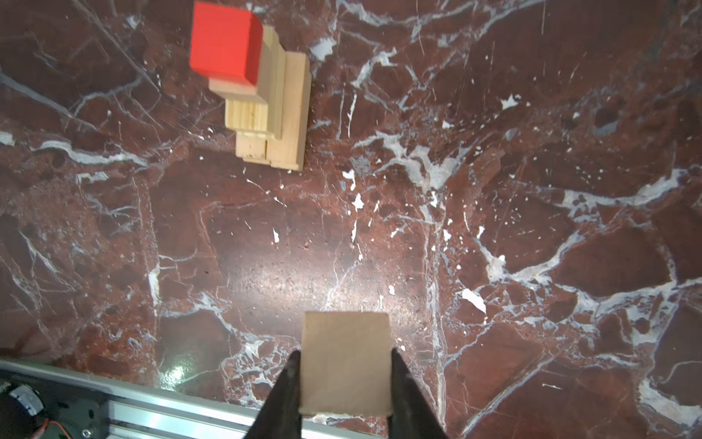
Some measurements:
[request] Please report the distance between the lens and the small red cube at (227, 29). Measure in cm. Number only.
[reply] 12.5
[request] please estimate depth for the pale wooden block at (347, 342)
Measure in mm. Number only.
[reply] 83
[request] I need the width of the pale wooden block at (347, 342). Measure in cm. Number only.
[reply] 3.0
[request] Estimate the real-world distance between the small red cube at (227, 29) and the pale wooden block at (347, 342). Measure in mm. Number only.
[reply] 148
